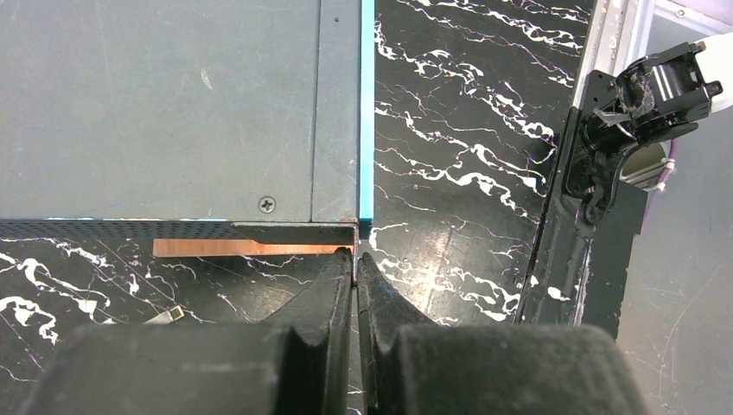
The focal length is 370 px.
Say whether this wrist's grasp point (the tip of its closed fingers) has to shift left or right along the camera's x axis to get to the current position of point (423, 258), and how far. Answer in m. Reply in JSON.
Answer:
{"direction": "right", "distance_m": 0.079}

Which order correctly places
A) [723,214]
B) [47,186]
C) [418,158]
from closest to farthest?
[47,186] → [418,158] → [723,214]

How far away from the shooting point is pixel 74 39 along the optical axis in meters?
0.128

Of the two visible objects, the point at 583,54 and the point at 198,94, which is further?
the point at 583,54

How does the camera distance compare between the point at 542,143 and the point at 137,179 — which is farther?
the point at 542,143

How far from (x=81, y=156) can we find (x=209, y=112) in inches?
1.69

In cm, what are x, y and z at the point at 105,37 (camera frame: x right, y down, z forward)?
(-8.9, -6.0, 12.8)

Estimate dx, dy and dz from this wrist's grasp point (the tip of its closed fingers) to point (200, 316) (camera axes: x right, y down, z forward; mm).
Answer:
(-170, 97, 252)

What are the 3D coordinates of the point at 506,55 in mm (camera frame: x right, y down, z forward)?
(210, -221, 527)

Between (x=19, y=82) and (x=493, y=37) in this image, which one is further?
(x=493, y=37)

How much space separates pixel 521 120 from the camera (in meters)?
0.505

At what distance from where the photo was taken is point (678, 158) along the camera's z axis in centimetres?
51.9

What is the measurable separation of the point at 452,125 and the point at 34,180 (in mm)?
448

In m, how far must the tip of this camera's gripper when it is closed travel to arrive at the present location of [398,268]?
0.297

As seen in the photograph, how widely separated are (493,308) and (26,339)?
504 millimetres

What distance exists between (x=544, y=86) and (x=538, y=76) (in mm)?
16

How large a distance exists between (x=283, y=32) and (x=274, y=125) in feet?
0.115

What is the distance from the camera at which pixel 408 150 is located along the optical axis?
18.73 inches

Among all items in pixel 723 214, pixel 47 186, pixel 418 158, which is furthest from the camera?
pixel 723 214

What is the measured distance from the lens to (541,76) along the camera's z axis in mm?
526

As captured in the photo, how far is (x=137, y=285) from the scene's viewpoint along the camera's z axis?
40.2 cm

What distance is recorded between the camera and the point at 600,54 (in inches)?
21.48

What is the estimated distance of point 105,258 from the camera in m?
0.405

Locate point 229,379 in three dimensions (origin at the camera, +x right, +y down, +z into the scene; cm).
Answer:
(-1.1, 1.4, 3.0)

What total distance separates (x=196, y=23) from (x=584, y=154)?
0.506m

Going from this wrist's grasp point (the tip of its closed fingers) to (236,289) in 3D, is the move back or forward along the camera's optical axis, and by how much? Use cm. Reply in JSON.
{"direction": "forward", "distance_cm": 26.3}

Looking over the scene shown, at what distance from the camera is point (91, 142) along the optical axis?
12.0 centimetres
